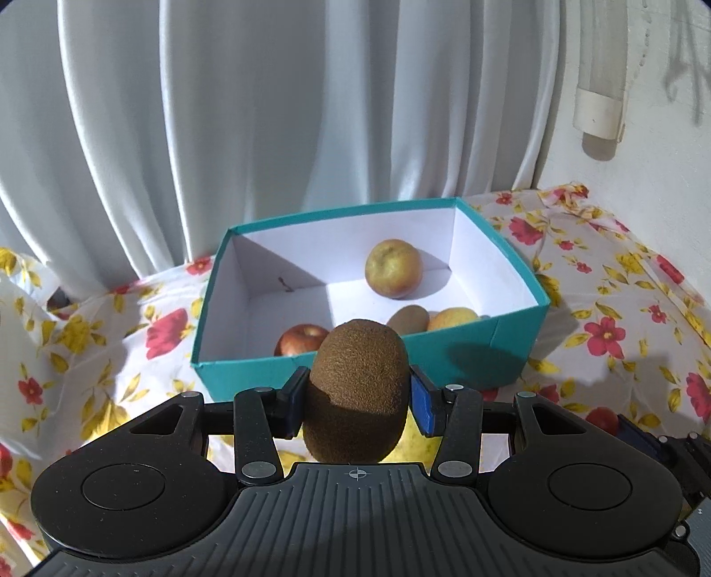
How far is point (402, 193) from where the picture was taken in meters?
0.572

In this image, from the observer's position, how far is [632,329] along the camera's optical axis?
1.102 ft

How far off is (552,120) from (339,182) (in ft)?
1.609

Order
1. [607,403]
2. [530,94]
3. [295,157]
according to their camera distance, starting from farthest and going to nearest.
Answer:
[530,94]
[295,157]
[607,403]

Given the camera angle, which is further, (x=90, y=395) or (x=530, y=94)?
(x=530, y=94)

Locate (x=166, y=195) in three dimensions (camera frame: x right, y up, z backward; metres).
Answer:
(-0.274, 0.142, -0.412)

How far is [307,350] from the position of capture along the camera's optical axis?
293 mm

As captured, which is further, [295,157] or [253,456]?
[295,157]

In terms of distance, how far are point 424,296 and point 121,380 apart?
400 mm

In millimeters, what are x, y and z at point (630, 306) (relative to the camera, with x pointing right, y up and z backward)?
(407, -19, -368)

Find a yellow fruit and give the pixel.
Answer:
(453, 318)

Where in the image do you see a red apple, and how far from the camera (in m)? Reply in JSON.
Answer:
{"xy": [302, 340], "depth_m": 0.300}

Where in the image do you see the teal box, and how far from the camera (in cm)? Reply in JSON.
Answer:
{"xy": [445, 351], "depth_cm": 24.1}

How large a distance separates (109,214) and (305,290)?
309 millimetres

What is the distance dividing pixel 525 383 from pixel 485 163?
459 mm

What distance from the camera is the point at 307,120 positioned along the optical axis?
0.438 meters

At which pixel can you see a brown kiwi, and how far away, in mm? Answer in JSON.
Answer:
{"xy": [358, 382], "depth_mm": 116}

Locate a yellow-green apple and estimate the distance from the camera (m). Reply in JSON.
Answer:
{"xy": [393, 269], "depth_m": 0.375}

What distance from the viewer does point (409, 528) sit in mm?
46

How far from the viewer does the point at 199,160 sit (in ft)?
1.269

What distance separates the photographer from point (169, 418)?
0.079 metres

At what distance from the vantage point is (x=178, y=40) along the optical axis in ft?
0.867
